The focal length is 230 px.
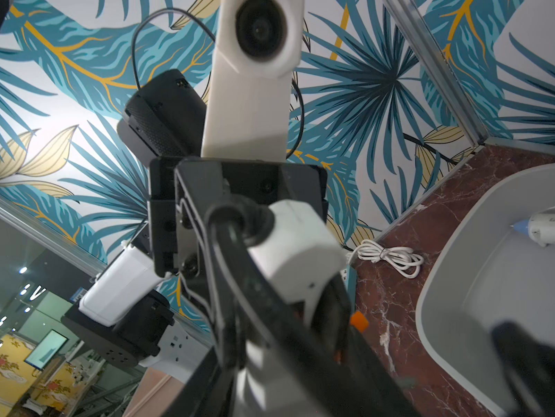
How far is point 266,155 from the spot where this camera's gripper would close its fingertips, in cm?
8.5

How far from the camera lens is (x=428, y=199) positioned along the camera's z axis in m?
0.590

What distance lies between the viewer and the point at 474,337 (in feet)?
1.130

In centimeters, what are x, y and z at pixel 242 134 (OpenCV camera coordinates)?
(-1.8, -3.6, 12.3)

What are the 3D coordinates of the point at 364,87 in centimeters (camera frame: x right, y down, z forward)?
(21.8, -28.2, 57.2)

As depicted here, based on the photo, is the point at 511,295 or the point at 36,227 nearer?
the point at 511,295

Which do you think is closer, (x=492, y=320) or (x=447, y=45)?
(x=492, y=320)

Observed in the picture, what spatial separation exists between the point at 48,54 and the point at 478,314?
3.110ft

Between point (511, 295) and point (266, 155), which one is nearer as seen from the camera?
point (266, 155)

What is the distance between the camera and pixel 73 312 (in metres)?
0.334

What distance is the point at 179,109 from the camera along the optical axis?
17.6 cm

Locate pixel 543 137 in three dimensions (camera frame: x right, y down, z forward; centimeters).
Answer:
(54.9, -13.7, 45.5)

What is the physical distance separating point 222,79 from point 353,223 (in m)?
0.655

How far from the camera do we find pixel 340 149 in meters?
0.624

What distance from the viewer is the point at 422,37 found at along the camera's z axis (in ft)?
1.696

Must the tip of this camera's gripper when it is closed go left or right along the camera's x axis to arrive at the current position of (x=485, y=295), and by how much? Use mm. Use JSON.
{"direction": "right", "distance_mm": 332}

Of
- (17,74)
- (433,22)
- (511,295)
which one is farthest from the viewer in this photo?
(17,74)

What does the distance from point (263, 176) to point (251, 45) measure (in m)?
0.054

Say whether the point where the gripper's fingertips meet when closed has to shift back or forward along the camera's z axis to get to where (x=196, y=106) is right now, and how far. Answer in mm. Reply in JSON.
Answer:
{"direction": "forward", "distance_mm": 86}

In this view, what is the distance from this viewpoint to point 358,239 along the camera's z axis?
72.6 centimetres

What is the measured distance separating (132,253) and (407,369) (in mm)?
460

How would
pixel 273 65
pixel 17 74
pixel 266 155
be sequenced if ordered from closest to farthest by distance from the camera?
pixel 273 65 → pixel 266 155 → pixel 17 74

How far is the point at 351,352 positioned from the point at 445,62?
694mm

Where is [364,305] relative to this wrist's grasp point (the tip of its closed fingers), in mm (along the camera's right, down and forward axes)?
(200, 164, 451)

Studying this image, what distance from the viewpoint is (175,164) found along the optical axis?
0.127 metres

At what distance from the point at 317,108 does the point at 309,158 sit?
0.118m

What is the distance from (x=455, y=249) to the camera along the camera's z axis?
0.374 metres
